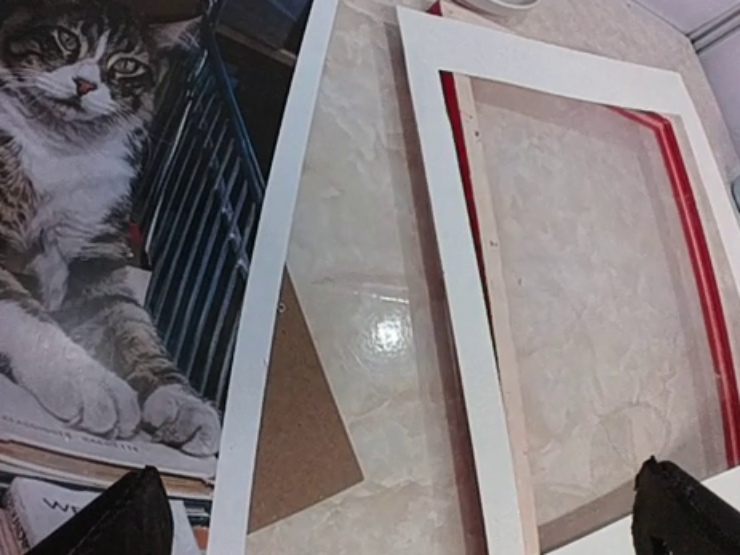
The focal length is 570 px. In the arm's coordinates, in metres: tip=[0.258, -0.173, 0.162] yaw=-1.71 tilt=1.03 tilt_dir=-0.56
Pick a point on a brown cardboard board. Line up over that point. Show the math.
Brown cardboard board: at (306, 464)
Spot straight below the gripper: (197, 483)
Gap right in the picture ≈ 0.050 m
Gap up in the picture ≈ 0.011 m
Picture right, in the arm's axes = (cos(yaw), sin(yaw)) = (cos(-1.71), sin(-1.71)) = (-0.139, -0.990)
Picture up, in the arm's axes = (-sin(yaw), cos(yaw)) = (0.990, -0.139)
Move = gap right × picture right + gap up × picture up = 0.050 × (-0.139, -0.990) + 0.011 × (0.990, -0.139) = (0.004, -0.051) m
Goal = tip + move = (0.258, -0.173) + (0.004, -0.051) = (0.262, -0.224) m
Length of the move = √(0.004² + (-0.051)²) = 0.051 m
Lined up to begin with (within 0.02 m)? 0.051 ≥ 0.02, so no
